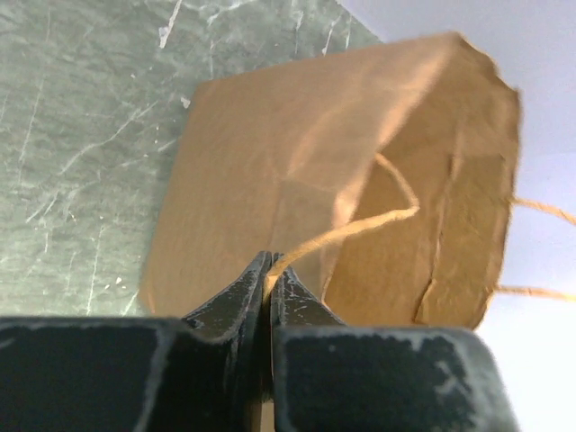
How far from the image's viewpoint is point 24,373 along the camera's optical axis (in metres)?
0.032

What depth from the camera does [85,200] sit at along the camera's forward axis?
0.367m

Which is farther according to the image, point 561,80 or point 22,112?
point 561,80

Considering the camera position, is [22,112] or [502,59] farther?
[502,59]

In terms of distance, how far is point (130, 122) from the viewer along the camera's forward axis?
0.390m

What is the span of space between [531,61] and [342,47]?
33.2cm

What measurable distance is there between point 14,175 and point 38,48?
12.7 cm

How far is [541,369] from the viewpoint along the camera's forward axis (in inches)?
29.39

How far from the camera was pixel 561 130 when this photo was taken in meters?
0.768

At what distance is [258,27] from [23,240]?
0.386m

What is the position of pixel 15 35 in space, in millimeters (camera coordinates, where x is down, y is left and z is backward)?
(-173, 257, -330)

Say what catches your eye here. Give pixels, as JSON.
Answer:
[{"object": "thin looped handle", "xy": [346, 234]}]

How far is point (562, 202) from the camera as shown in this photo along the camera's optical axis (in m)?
0.805

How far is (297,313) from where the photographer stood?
0.085 metres

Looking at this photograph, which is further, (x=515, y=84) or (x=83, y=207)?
(x=515, y=84)

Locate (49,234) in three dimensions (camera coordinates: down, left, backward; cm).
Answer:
(1.6, 23.9, -34.9)

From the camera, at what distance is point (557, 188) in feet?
2.689

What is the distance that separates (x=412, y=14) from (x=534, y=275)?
637mm
